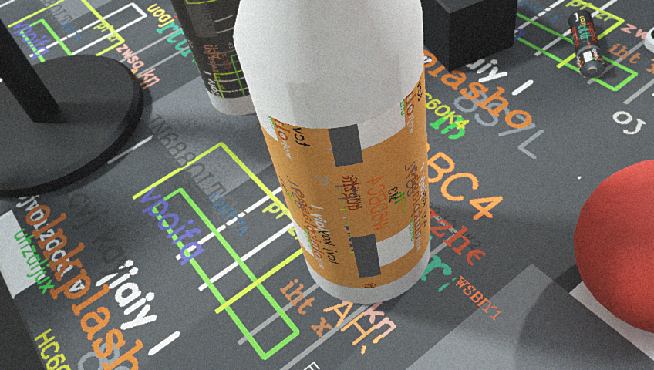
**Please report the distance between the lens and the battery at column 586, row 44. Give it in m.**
0.365m

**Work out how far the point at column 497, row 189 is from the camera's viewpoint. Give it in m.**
0.324m

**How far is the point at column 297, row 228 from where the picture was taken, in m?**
0.271m

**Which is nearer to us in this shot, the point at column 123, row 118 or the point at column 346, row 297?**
The point at column 346, row 297

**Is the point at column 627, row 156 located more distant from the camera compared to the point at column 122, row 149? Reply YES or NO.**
NO

